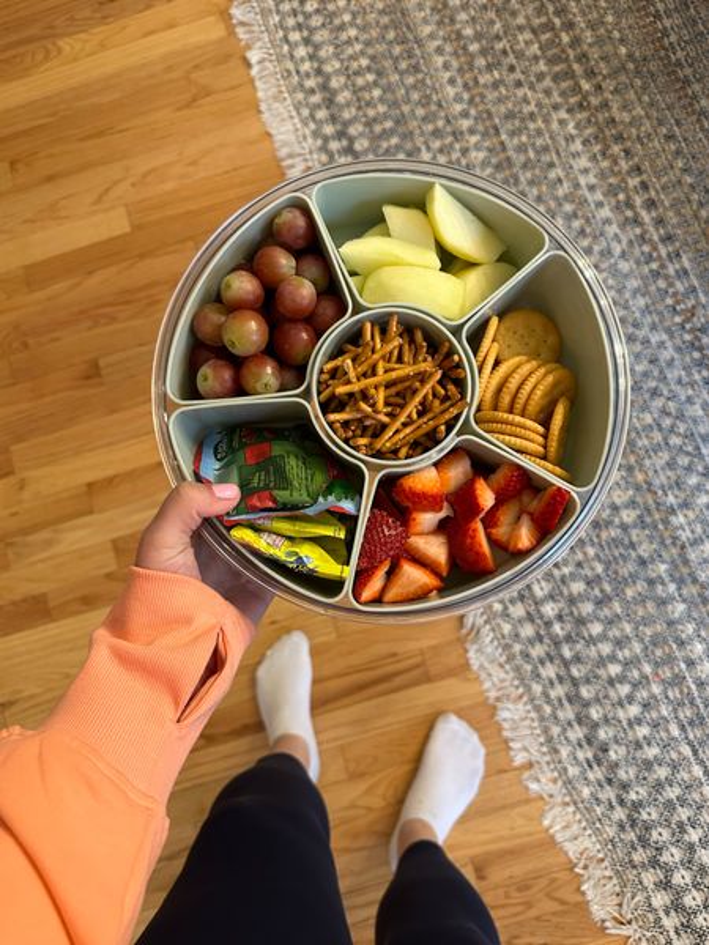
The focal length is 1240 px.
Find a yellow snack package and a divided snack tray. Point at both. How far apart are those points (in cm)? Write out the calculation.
Yellow snack package: at (292, 553), depth ≈ 80.8 cm
Divided snack tray: at (531, 287), depth ≈ 86.1 cm
Offset in the image plane ≈ 24.5 cm
Depth offset = 86.1 - 80.8 = 5.3 cm
Total distance = sqrt(offset in the image plane^2 + depth offset^2) = sqrt(24.5^2 + 5.3^2) = 25.1 cm
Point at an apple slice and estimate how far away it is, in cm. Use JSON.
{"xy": [416, 290], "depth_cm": 83.0}
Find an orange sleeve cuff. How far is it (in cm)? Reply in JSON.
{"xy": [153, 676], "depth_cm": 76.9}
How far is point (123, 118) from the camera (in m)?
1.160
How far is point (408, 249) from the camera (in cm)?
83.6
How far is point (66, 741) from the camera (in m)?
0.741
